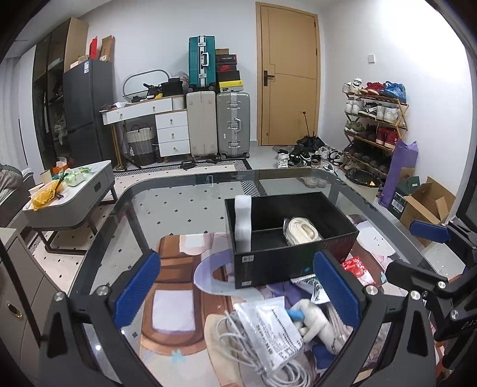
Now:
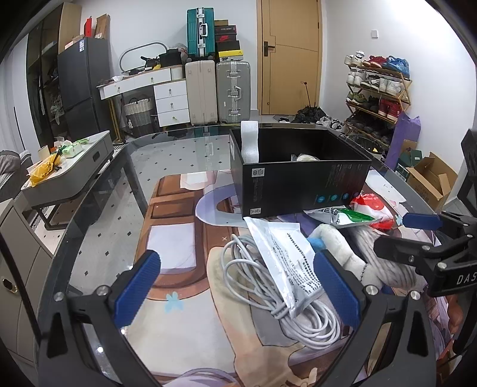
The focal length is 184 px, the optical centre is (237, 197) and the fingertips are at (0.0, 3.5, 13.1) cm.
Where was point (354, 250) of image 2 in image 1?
[329, 320]
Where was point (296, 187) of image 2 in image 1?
[283, 265]
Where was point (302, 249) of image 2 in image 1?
[283, 322]
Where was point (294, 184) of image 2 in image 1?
[281, 262]
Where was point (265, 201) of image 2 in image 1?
[255, 275]
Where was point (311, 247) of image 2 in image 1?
[290, 321]
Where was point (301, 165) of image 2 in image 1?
[288, 250]
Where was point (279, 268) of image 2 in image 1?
[261, 343]
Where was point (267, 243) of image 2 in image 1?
[252, 324]
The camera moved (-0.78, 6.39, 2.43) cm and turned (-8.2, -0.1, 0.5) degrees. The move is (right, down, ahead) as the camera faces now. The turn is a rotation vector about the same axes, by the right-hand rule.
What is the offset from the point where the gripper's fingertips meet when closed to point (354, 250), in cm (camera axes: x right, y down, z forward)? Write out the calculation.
Same point in image 1: (329, 320)
Lens distortion: too large to triangulate
Depth ≈ 16.3 cm
Right of the camera ≈ 12.7 cm
Down from the camera ≈ 5.7 cm
Offset = (right, down, depth) - fingertips = (12.7, 5.7, 16.3) - (0.0, 3.5, 13.1) = (12.7, 2.2, 3.2) cm
Between the fingers? no
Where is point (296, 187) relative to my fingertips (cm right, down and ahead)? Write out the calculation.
Same point in image 1: (283, 265)
Lens distortion: too large to triangulate
Depth ≈ 19.8 cm
Right of the camera ≈ 6.6 cm
Down from the camera ≈ -1.1 cm
Offset = (right, down, depth) - fingertips = (6.6, -1.1, 19.8) - (0.0, 3.5, 13.1) = (6.6, -4.6, 6.7) cm
Between the fingers? no
